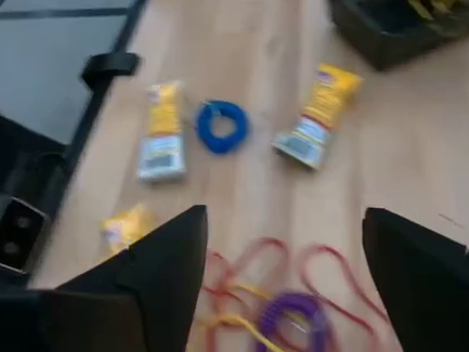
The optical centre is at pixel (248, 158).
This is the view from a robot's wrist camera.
Assuming camera axes x right, y down, z forward, what's the position vector of the purple coil with respect to the gripper fingertips, in inches?
(0.6, 2.6, 3.9)

vector from the fingertips to the yellow packet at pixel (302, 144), camera axes (x right, y down, z forward), in inches?
(1.1, -1.1, 5.5)

